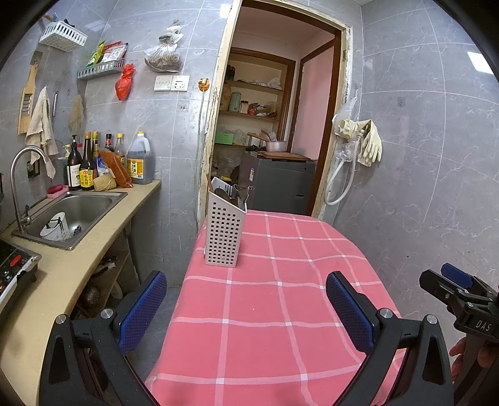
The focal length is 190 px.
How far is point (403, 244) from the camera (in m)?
0.63
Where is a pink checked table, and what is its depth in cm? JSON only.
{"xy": [281, 300], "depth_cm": 33.6}
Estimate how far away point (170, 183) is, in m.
0.93
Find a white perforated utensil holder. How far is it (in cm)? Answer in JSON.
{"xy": [224, 235], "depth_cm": 38.4}
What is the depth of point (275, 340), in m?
0.24
